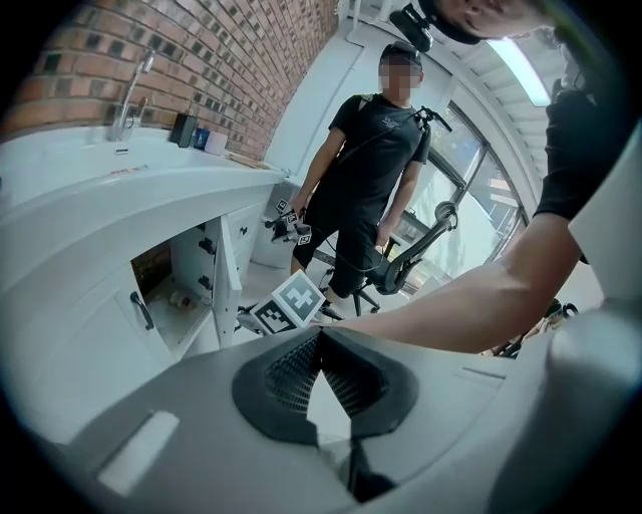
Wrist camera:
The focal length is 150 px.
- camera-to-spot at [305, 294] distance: 217 mm
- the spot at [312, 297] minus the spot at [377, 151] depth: -385 mm
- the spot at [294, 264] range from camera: 1017 mm
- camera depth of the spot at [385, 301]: 1810 mm
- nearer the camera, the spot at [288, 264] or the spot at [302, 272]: the spot at [302, 272]
